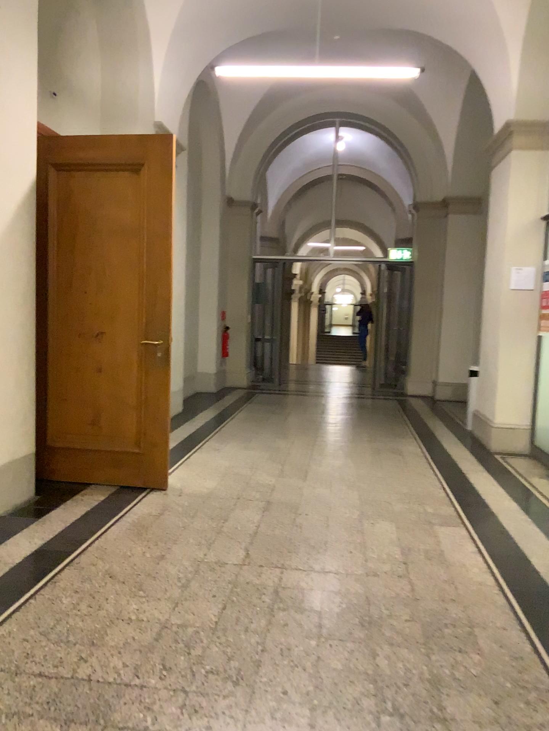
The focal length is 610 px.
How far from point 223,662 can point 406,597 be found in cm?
92

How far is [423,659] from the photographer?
216cm

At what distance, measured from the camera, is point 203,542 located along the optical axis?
124 inches

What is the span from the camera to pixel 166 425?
13.7 feet

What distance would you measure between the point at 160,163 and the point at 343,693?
3.27 metres

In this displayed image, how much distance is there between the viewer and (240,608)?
2467mm

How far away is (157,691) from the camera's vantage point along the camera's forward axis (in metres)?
1.92

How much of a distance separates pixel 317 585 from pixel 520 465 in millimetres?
2784

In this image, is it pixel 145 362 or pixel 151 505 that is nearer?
pixel 151 505

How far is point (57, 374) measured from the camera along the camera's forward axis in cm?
421

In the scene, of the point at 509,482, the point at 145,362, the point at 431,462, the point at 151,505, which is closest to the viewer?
the point at 151,505

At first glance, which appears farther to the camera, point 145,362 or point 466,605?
point 145,362

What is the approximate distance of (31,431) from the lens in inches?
153

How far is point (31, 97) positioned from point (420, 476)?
362cm

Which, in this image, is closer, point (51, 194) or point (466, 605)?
point (466, 605)

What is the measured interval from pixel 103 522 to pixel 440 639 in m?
1.91

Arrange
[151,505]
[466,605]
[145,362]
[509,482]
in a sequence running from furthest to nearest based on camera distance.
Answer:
[509,482] > [145,362] > [151,505] > [466,605]

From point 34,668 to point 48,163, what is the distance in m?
3.26

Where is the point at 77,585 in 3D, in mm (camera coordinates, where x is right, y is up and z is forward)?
(-847, -985, 2621)

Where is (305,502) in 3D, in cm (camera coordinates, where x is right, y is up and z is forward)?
(21, -93, 387)

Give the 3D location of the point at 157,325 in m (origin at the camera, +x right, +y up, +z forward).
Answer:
(-0.78, 0.21, 4.07)

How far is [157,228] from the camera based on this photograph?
401 cm

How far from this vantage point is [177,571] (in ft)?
9.17
